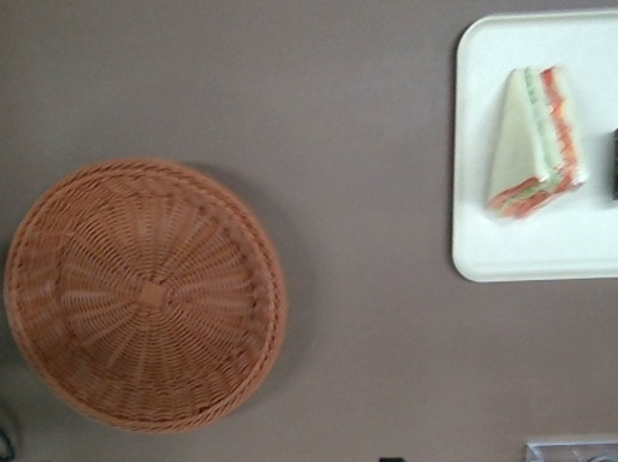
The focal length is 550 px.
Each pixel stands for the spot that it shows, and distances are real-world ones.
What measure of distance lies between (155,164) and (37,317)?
22.0 cm

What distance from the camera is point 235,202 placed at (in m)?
0.539

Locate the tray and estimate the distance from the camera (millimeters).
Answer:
(601,239), 598 millimeters

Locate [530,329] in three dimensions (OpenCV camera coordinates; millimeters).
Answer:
(247, 110, 615)

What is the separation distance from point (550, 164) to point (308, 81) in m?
0.245

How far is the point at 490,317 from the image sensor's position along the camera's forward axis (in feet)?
2.012

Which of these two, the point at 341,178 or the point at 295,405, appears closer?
the point at 341,178

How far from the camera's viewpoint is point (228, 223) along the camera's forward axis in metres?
0.563

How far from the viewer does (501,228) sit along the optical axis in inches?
23.51

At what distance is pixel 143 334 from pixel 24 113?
266 mm

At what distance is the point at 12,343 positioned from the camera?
62.0 centimetres

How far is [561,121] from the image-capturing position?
527mm

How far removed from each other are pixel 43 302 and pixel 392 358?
1.284 ft

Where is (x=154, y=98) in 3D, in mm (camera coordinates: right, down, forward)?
(-160, -136, 579)

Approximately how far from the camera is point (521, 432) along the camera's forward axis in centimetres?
63.4

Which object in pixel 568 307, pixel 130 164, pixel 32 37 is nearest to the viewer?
pixel 130 164

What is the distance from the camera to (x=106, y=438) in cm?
63.9

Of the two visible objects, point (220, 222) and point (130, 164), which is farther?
point (220, 222)
